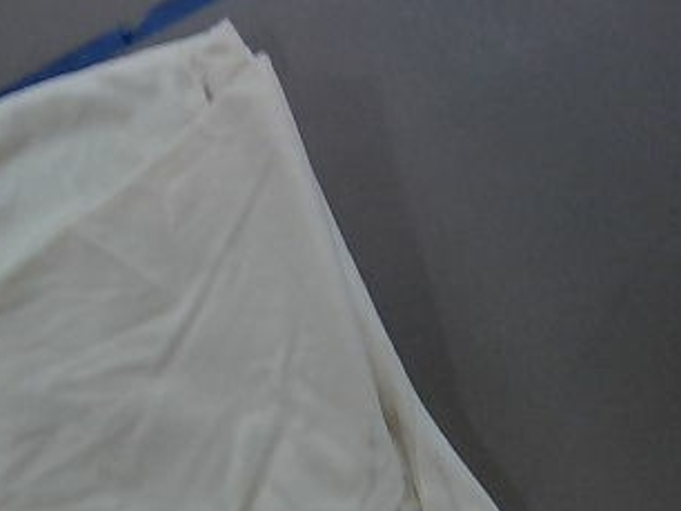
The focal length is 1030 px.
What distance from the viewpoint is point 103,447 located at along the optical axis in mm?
354

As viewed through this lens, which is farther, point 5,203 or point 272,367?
point 5,203

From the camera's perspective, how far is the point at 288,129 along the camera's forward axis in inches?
14.10

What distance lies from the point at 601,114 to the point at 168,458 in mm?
187

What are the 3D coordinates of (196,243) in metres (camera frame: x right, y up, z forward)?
(-0.051, 0.004, 0.361)

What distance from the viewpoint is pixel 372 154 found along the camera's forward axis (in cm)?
36.1

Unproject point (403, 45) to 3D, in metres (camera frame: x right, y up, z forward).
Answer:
(0.022, 0.074, 0.366)

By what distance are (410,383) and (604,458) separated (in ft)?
0.21

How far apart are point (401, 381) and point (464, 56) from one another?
115mm

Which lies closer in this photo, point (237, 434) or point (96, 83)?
point (237, 434)

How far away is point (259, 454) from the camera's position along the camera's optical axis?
346 mm

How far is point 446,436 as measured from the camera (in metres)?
0.34

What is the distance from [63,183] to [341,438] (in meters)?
0.14

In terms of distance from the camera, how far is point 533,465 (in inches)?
13.19

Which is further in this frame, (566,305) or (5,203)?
(5,203)

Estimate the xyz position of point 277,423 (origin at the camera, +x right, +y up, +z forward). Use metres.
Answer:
(-0.021, -0.057, 0.346)

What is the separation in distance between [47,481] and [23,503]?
12 mm

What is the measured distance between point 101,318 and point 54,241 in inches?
1.37

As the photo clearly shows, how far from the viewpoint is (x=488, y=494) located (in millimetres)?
335

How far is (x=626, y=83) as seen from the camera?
0.35 m

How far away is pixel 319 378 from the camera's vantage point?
0.35 m
